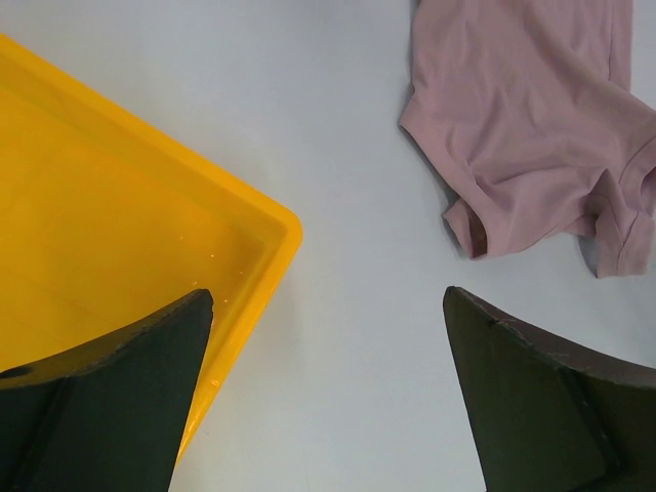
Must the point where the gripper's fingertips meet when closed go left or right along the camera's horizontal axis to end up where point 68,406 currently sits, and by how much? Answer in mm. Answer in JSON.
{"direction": "left", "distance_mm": 43}

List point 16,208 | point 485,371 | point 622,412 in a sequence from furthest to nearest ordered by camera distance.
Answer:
point 16,208
point 485,371
point 622,412

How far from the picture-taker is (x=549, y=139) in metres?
0.46

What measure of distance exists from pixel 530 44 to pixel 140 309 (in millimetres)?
515

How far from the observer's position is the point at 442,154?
398 millimetres

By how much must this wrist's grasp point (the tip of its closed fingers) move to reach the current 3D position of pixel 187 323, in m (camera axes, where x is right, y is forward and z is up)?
(-0.043, -0.027, -0.005)

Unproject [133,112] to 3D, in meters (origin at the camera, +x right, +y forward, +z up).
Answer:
(-0.159, 0.319, 0.110)

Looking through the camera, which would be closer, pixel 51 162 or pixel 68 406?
pixel 68 406

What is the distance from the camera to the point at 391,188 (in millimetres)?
381

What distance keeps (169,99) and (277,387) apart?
25.1cm

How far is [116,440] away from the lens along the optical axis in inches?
3.27

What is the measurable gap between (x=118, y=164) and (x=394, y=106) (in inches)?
10.14

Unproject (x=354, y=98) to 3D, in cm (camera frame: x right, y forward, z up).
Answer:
(2.2, 38.7, 14.6)

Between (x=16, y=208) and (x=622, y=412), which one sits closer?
(x=622, y=412)

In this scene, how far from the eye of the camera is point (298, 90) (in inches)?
14.56

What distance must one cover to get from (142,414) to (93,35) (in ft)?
1.12

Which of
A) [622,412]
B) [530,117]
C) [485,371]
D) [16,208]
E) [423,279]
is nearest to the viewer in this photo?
[622,412]

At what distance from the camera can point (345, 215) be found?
36.1cm

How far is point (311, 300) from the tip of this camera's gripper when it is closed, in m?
0.19

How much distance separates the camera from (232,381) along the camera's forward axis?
0.30 meters

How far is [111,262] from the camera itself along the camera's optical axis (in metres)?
0.29

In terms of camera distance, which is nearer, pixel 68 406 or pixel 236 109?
pixel 68 406

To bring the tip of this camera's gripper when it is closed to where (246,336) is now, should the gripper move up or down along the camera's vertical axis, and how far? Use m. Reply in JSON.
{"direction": "down", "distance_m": 0.040}

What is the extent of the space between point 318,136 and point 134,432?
0.31m

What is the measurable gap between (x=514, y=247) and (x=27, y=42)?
44.8 centimetres

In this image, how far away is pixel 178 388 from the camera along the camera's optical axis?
4.59 inches

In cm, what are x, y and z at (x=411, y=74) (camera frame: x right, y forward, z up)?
(8.3, 41.6, 18.3)
